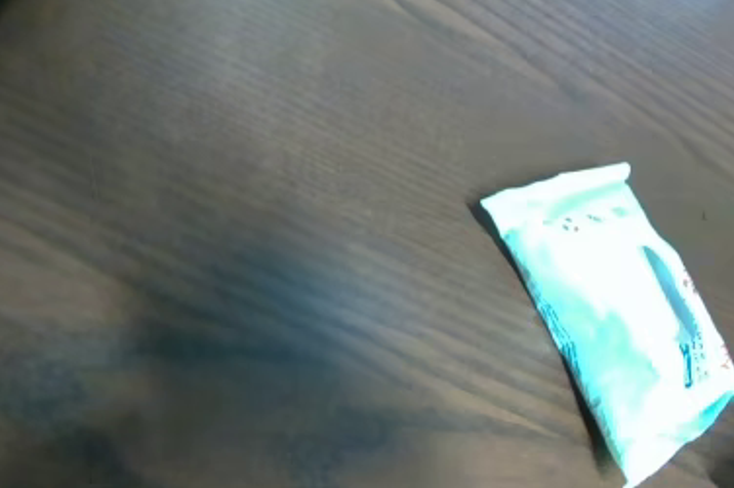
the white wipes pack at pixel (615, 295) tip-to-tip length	119 millimetres
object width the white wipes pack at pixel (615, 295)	59 millimetres
